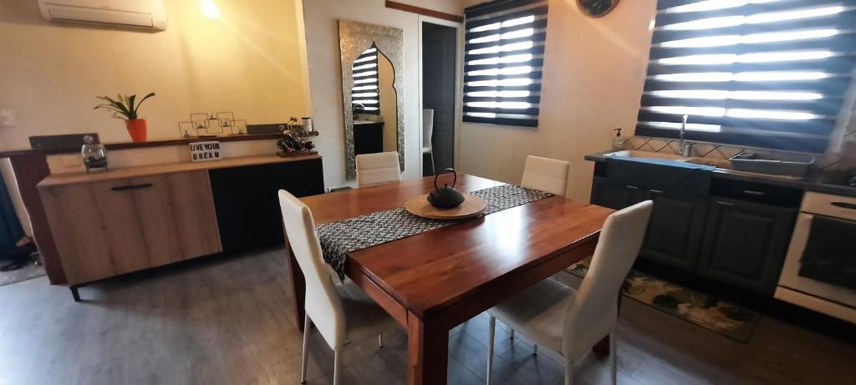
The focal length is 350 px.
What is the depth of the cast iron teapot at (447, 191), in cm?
169.6
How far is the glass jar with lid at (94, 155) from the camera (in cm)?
240.8
